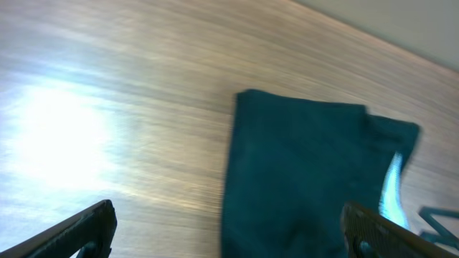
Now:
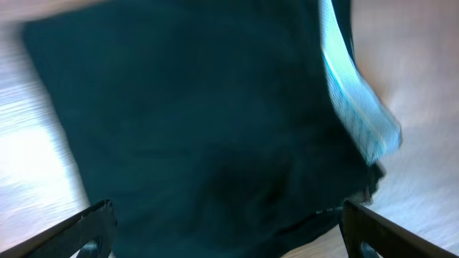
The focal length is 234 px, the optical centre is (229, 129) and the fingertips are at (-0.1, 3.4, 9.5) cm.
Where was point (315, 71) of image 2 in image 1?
[376, 189]
